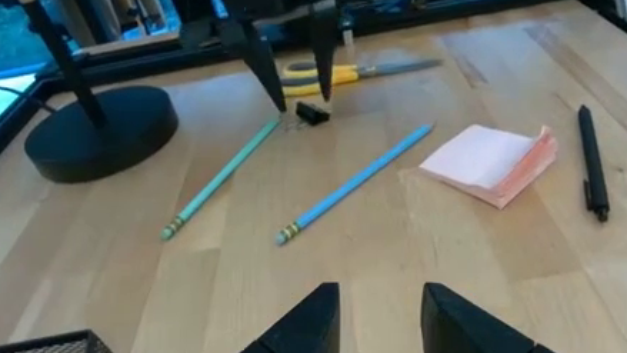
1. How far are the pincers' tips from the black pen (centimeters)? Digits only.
27.3
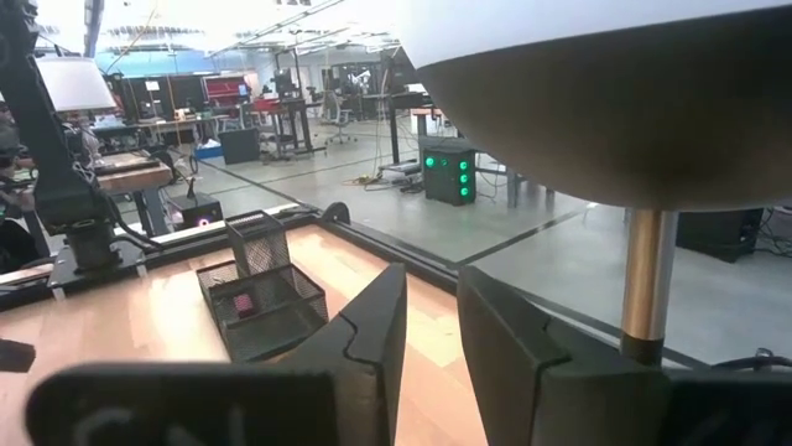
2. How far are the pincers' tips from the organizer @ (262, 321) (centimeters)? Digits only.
36.6
